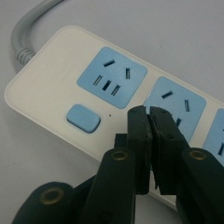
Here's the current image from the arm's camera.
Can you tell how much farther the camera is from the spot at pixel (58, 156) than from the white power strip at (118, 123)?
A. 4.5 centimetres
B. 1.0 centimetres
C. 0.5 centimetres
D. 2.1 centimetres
D

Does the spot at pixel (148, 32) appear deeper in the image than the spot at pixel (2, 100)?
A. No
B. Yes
B

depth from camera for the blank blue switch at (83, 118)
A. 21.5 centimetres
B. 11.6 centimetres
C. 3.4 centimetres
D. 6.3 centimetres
B

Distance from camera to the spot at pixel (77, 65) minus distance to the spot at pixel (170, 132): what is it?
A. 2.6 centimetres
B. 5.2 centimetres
B

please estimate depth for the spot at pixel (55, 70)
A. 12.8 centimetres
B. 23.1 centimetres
A

